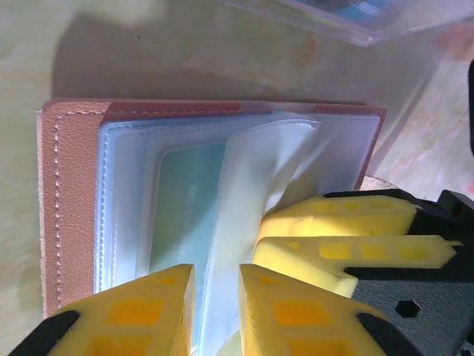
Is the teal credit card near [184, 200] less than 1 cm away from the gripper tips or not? No.
